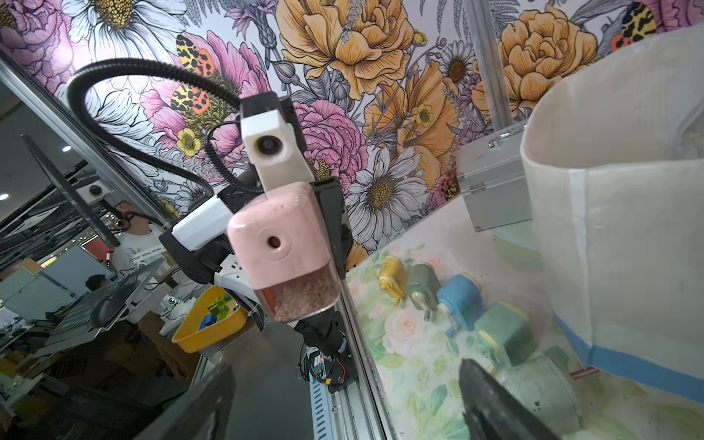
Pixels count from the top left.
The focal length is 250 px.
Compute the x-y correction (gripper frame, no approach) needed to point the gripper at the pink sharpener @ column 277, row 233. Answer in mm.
42mm to the left, 20mm up
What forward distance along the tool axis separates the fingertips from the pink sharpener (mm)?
Approx. 68mm
